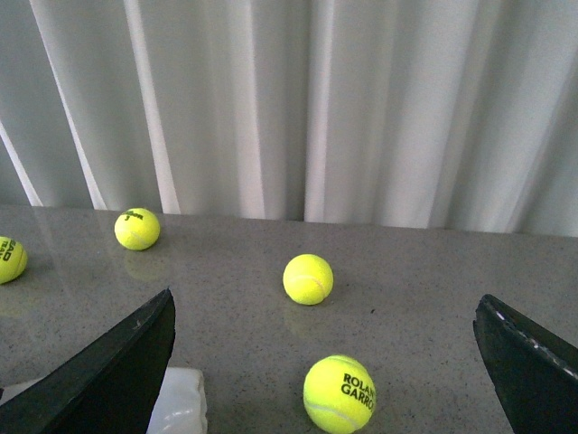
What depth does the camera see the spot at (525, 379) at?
0.081 metres

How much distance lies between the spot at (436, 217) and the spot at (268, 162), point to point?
0.340 metres

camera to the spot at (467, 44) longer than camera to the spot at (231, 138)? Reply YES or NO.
NO

